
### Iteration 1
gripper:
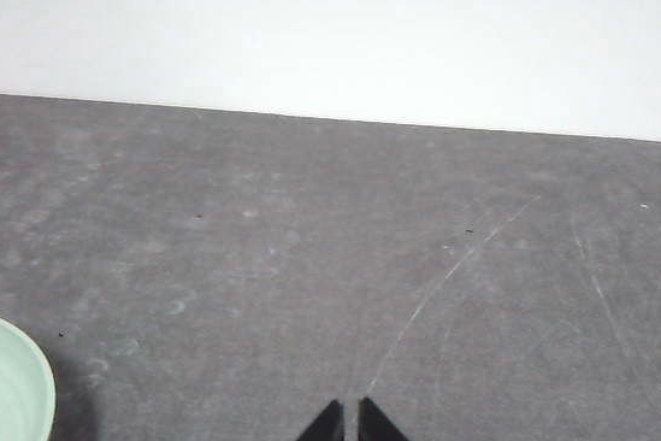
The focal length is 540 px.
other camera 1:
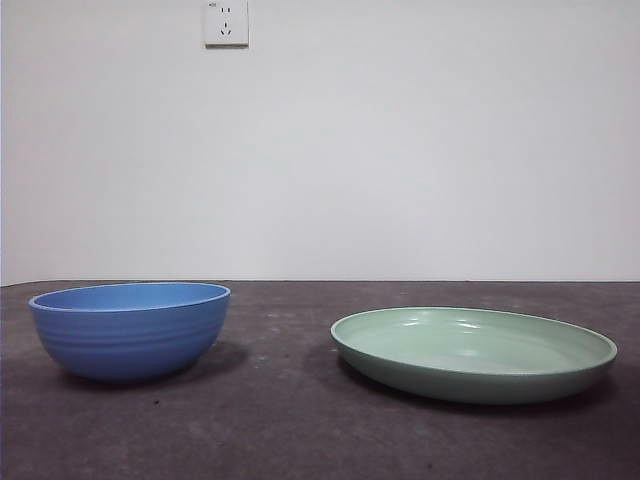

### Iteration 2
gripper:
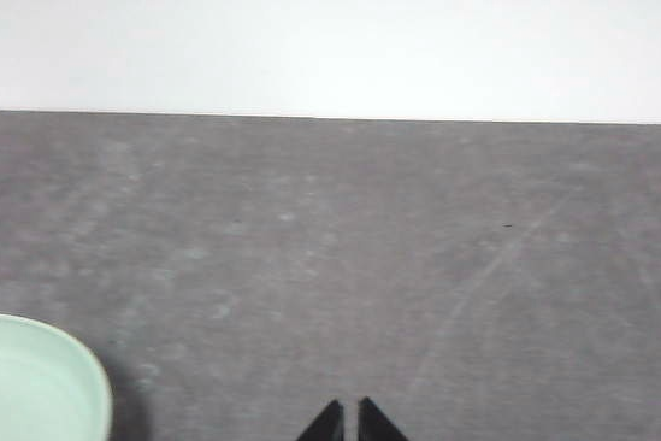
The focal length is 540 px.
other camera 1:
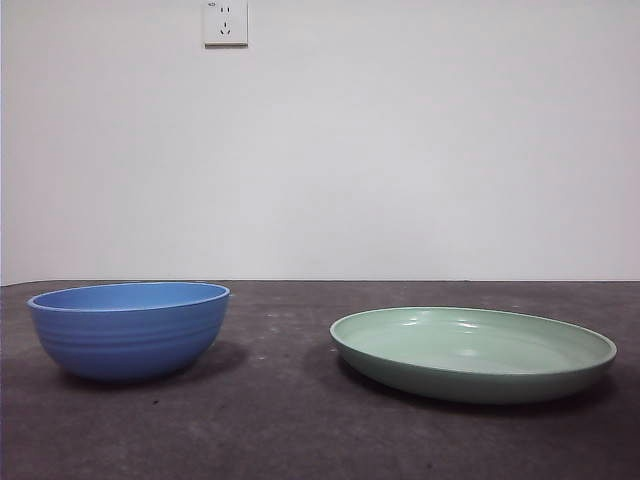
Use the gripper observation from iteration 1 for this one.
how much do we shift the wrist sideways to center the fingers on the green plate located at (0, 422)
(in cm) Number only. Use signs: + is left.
+16.5
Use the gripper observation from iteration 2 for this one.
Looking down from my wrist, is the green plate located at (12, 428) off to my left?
yep
